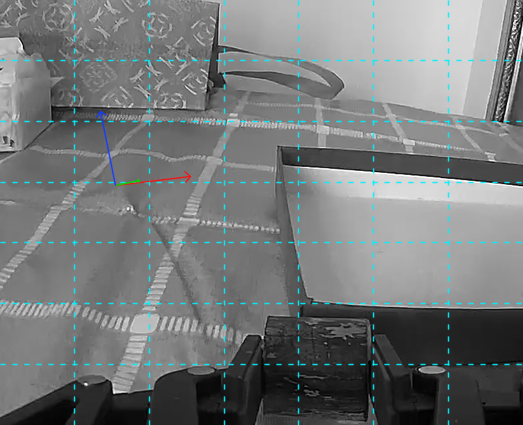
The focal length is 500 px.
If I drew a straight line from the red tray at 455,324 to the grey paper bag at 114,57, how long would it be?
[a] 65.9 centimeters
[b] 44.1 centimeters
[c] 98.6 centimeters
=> [b]
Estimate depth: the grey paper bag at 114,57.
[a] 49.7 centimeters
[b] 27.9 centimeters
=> [a]
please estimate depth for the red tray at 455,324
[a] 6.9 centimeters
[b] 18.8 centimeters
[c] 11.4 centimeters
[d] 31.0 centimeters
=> [b]
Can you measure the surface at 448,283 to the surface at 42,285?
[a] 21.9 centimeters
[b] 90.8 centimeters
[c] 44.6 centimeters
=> [a]
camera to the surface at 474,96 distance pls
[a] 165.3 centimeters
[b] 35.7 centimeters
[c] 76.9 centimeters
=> [c]
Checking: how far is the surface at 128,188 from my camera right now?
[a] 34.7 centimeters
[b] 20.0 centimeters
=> [a]
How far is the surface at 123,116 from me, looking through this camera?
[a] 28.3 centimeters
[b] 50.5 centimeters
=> [b]
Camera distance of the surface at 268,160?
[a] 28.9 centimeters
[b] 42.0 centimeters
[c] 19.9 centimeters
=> [b]
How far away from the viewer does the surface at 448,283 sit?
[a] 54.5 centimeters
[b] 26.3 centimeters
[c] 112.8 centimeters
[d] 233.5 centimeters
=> [b]
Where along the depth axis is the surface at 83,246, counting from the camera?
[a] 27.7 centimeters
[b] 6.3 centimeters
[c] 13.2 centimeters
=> [a]
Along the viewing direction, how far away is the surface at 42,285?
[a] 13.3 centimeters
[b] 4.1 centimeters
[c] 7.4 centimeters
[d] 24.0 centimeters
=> [d]
